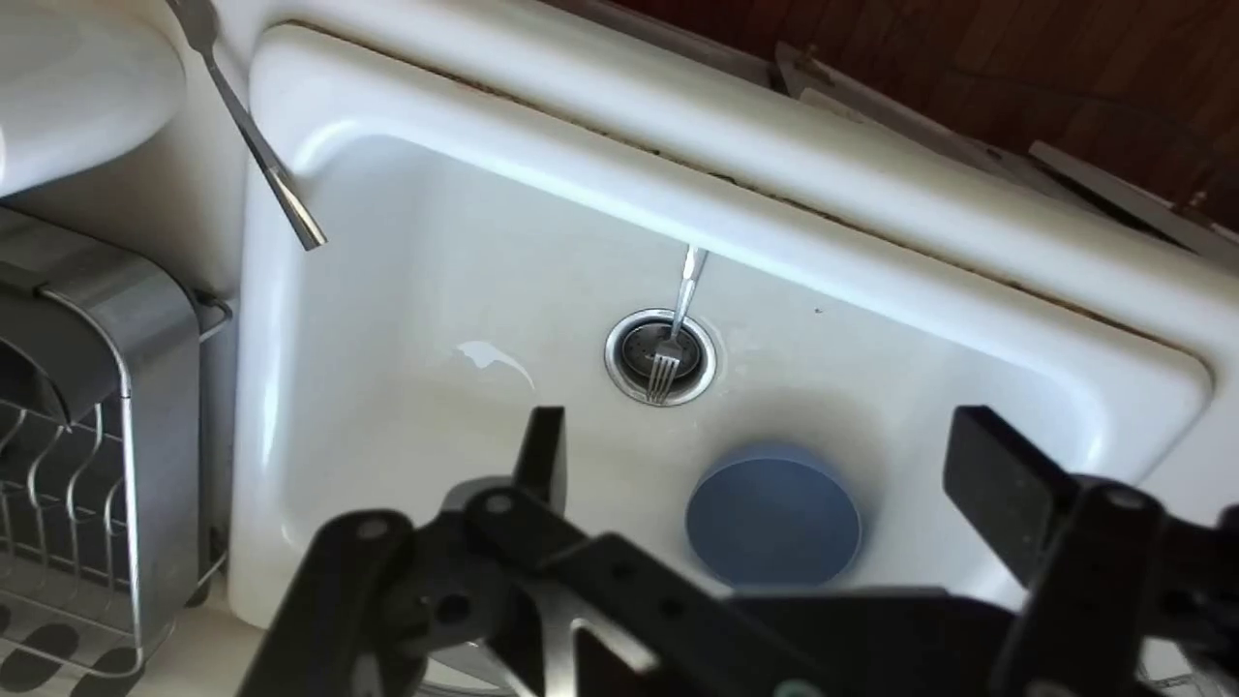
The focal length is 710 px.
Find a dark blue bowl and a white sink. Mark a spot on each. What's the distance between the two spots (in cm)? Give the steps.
Dark blue bowl: at (775, 528), depth ≈ 74.4 cm
White sink: at (677, 199), depth ≈ 43.0 cm
Gap in the image plane ≈ 30.4 cm
Depth gap = 74.4 - 43.0 = 31.4 cm
Total distance = √(gap in the image plane² + depth gap²) = √(30.4² + 31.4²) = 43.7 cm
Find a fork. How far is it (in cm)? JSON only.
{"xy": [255, 135], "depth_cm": 44.8}
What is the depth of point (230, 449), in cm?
60.3
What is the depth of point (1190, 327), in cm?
42.3
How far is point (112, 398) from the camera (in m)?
0.46
